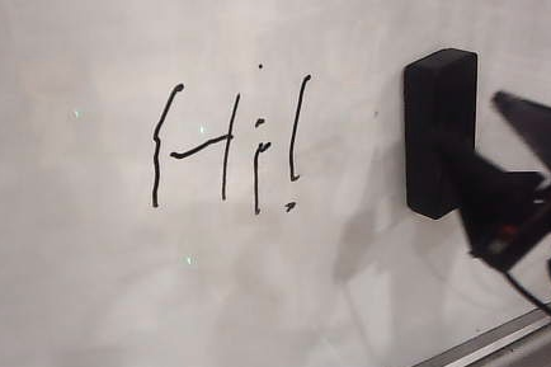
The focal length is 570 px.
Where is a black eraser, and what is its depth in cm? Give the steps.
Pixel: (437, 81)
Edges: (440, 51), (440, 216)
Apparent span = 216 - 51 = 165 px
Actual span ≈ 12.6 cm
Depth = focal length * actual span / apparent span = 570 * 12.6 / 165 = 43.5 cm
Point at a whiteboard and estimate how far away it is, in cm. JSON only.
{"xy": [31, 314], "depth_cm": 32.3}
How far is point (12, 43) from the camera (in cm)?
27.0
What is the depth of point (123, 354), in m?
0.37
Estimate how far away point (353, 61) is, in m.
0.38
